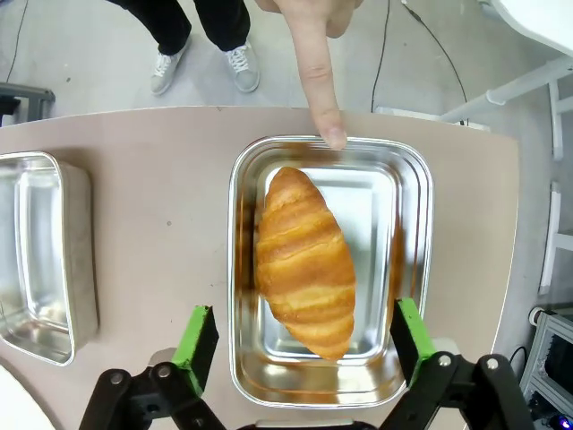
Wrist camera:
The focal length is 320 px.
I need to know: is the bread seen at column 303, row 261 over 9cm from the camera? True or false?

true

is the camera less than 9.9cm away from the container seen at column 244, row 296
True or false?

false

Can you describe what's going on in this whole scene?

A camera looks down on a beige table where a golden-brown croissant sits in a shiny metal tray, with another metal container off to the left. A hand reaches in from the top with a finger pointing at the tray, and someone's legs in dark trousers and light shoes are visible beyond the table. Two black gripper jaws with green strips poke in from the bottom.

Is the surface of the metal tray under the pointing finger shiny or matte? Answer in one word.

Shiny

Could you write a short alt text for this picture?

A finger points toward a metal tray holding a croissant, with a gripper's two jaws at the bottom of the view.

